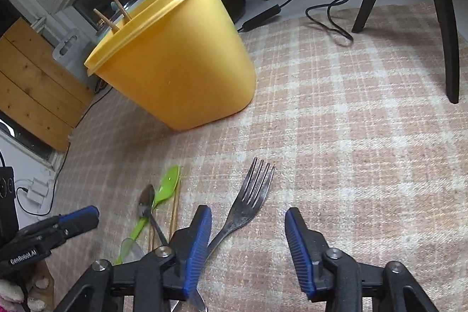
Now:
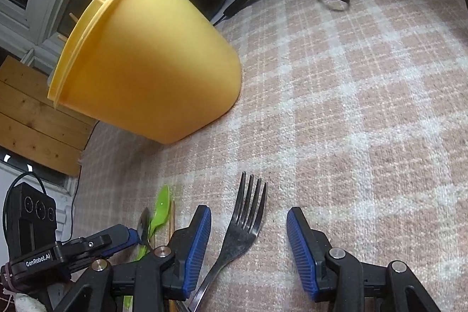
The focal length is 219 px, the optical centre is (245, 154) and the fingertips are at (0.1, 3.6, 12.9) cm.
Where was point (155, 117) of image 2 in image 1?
[179, 103]
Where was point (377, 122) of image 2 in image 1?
[360, 134]
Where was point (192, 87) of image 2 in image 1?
[219, 85]
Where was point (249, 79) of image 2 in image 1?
[262, 88]
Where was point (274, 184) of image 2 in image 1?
[278, 171]
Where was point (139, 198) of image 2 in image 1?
[141, 176]
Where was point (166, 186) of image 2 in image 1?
[174, 166]
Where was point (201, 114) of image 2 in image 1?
[218, 110]
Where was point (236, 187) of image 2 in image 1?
[244, 171]
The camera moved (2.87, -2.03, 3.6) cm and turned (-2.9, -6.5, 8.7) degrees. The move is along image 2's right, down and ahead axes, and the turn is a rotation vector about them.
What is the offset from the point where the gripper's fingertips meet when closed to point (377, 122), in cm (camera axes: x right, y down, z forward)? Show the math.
Match in image 1: (360, 134)
Lens distortion: significant, but it mostly cancels in the depth
Without the rotation = (360, 134) rotated by (2.9, 6.5, -8.7) degrees = (389, 100)
Disparity in y = 100 - 122 = -22 px
Pixels from centre = 100 - 154 = -54 px
Depth = (focal length * move down - pixels from centre * move ahead) / disparity = (219 * (-2.03) - (-54) * 3.6) / (-22) = (-444.57 - (-194.4)) / (-22) = -250.17 / (-22) = 11.4 cm
Right of the camera ~ 8.0 cm
Down from the camera ~ -1.9 cm
From the fingertips = (right, down, depth) - fingertips = (8.0, -1.9, 11.4) - (0.1, 3.6, 12.9) = (7.9, -5.5, -1.5) cm
If I closed now, would that point be between the fingertips? no
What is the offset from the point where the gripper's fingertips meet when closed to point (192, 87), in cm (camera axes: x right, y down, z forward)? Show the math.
Match in image 1: (219, 85)
Lens distortion: small
Without the rotation = (219, 85) rotated by (2.9, 6.5, -8.7) degrees = (233, 76)
Disparity in x = 233 - 192 = 41 px
Pixels from centre = 233 - 245 = -12 px
Depth = (focal length * move right - pixels from centre * move ahead) / disparity = (219 * 2.87 - (-12) * 3.6) / 41 = (628.53 - (-43.2)) / 41 = 671.73 / 41 = 16.4 cm
Right of the camera ~ -4.2 cm
Down from the camera ~ -5.3 cm
From the fingertips = (right, down, depth) - fingertips = (-4.2, -5.3, 16.4) - (0.1, 3.6, 12.9) = (-4.3, -8.9, 3.5) cm
If I closed now, would that point be between the fingertips? no
